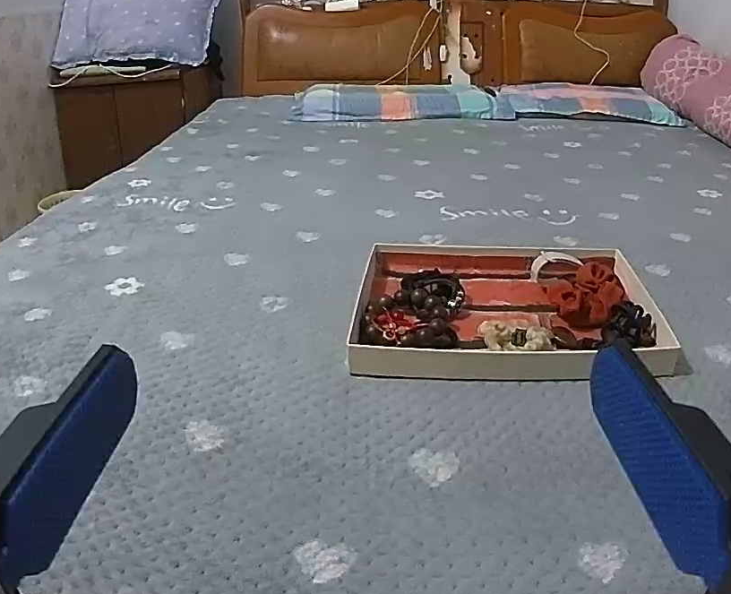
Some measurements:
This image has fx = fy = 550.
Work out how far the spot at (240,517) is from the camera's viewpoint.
approx. 37.4cm

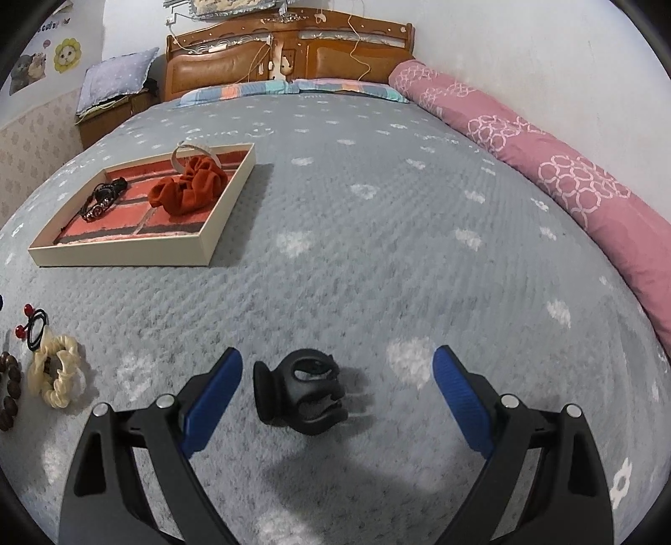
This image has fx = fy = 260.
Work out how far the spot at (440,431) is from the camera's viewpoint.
approx. 12.6cm

